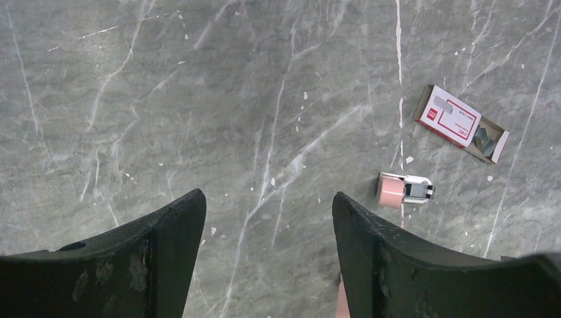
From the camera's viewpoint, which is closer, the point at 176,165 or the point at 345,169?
the point at 176,165

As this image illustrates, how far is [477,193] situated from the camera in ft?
1.051

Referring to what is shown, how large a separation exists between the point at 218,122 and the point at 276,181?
0.238 ft

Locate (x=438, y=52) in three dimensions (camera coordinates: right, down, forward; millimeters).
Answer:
(163, -111, 290)

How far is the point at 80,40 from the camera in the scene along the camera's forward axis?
0.211 m

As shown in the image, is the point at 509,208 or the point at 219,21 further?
the point at 509,208

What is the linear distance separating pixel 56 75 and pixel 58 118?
0.032 m

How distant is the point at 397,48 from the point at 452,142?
0.375 feet

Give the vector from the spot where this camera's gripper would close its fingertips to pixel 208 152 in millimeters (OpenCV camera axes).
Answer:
(-54, -24, 93)

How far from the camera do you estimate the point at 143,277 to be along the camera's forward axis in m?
0.081

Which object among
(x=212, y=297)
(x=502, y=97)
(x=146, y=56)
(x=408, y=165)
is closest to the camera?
(x=146, y=56)

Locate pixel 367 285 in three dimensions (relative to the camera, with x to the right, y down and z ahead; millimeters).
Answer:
(28, 40, 90)

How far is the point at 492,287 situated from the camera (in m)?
0.042

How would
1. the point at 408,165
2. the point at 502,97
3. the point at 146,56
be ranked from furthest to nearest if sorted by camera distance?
the point at 502,97 > the point at 408,165 > the point at 146,56

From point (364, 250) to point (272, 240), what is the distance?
0.180 meters

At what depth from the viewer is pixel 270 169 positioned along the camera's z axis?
0.257 metres

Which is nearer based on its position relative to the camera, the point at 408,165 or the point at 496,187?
the point at 408,165

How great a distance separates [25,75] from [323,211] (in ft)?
0.854

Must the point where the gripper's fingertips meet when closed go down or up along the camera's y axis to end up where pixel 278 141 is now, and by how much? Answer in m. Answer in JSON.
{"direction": "up", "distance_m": 0.035}

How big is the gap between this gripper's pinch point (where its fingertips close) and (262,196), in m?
0.110

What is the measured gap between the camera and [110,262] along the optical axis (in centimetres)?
6.5

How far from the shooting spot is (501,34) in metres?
0.308

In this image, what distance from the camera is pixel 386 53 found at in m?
0.275

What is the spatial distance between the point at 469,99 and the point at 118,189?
1.161ft

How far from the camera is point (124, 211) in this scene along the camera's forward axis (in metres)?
0.230

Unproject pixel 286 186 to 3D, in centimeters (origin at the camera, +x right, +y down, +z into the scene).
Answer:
(0.6, 2.4, 26.3)

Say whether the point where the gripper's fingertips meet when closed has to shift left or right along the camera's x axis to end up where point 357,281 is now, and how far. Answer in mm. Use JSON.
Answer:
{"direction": "right", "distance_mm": 34}
